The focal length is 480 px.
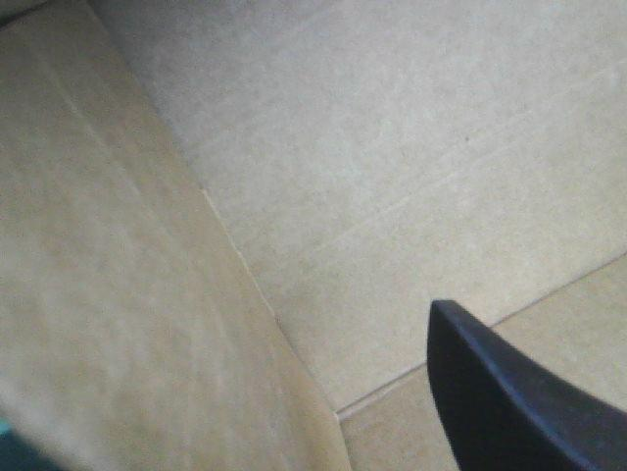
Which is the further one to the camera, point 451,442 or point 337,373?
point 337,373

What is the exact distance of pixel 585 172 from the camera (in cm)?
21.1

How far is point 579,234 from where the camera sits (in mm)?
211

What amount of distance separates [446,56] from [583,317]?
0.12m

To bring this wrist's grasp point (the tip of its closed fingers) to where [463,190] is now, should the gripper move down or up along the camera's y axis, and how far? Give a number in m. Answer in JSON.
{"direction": "up", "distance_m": 0.040}

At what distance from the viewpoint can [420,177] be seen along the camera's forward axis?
0.21 metres

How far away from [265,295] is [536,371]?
0.14m

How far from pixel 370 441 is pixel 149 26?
0.630ft

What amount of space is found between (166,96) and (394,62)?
0.10 m

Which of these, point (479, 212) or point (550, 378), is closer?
point (550, 378)

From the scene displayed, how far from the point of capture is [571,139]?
0.691 ft

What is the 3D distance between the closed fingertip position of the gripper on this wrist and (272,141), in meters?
0.10

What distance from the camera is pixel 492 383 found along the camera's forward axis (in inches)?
3.25

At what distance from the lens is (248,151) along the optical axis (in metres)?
0.20

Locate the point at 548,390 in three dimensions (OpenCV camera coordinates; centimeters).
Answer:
(3.8, 2.8, 7.7)

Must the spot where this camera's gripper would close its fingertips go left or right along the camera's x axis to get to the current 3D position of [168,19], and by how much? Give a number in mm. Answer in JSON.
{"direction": "left", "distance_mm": 58}

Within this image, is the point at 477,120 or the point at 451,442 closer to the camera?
the point at 451,442

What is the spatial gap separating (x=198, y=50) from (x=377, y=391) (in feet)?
0.52

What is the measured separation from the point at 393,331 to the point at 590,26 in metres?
0.15

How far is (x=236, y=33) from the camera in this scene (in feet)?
0.64

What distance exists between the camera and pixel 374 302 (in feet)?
0.68

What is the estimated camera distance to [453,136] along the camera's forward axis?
0.683 feet

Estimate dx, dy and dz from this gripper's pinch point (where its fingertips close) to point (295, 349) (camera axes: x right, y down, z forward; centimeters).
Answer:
(-0.8, 2.7, 8.6)

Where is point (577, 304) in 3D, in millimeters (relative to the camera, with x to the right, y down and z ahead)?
(116, 40, 211)

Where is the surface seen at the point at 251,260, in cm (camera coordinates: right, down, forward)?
(-2.5, 2.1, 20.4)
